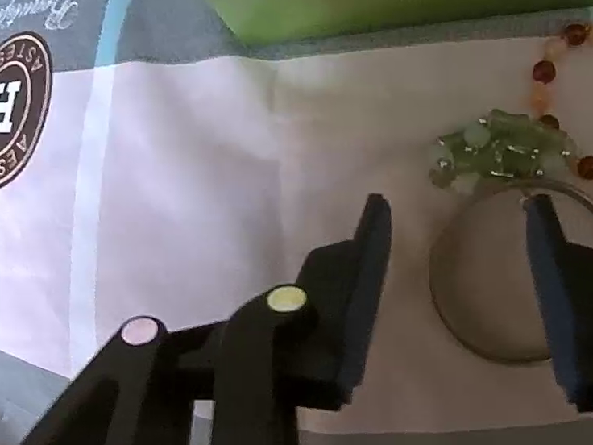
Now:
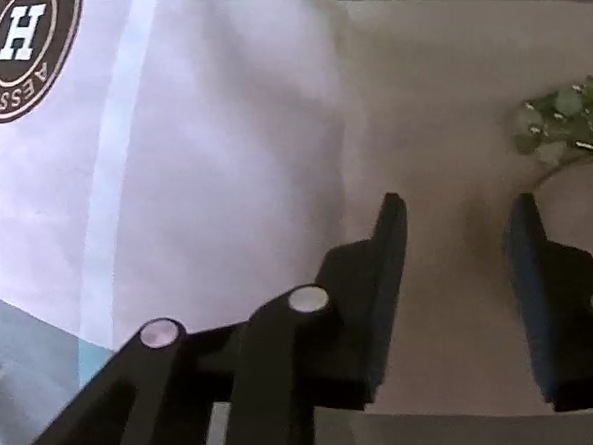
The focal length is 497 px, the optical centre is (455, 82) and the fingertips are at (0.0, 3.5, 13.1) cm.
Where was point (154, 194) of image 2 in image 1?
[124, 246]
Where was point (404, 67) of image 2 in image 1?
[327, 117]
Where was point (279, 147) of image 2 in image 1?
[225, 198]
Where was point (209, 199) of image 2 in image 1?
[170, 248]
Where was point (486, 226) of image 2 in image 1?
[411, 257]
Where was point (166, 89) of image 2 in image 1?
[127, 152]
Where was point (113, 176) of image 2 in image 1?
[88, 232]
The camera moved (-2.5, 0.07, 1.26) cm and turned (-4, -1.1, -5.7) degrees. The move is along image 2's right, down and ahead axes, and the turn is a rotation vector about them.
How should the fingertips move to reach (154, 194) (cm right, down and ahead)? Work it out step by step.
Match in image 1: (124, 246)
Lens distortion: too large to triangulate
Depth by eye ≈ 14.2 cm
Right of the camera ≈ -10.1 cm
Down from the camera ≈ 3.8 cm
Offset = (right, down, depth) − fingertips = (-10.1, 3.8, 14.2) − (0.0, 3.5, 13.1) = (-10.1, 0.3, 1.1) cm
Between the fingers? no
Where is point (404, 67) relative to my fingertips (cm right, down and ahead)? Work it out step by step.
Match in image 1: (327, 117)
Lens distortion: small
With the camera's turn undone = (327, 117) rotated by (4, 1.1, 5.7) degrees = (336, 70)
Parallax in x = 336 − 404 = -68 px
Pixels from centre = 336 − 455 = -119 px
Depth = (focal length × move right − pixels from centre × move ahead) ÷ parallax = (497 × (-2.5) − (-119) × 1.26) ÷ (-68) = (-1242.5 − (-149.94)) ÷ (-68) = -1092.56 ÷ (-68) = 16.1 cm
Right of the camera = (x − centre x) × depth ÷ focal length = (404 − 455) × 16.1 ÷ 497 = -1.7 cm
Down from the camera = (y − centre y) × depth ÷ focal length = (67 − 82) × 16.1 ÷ 497 = -0.5 cm
Offset = (right, down, depth) − fingertips = (-1.7, -0.5, 16.1) − (0.0, 3.5, 13.1) = (-1.7, -4.0, 3.0) cm
Between the fingers? no
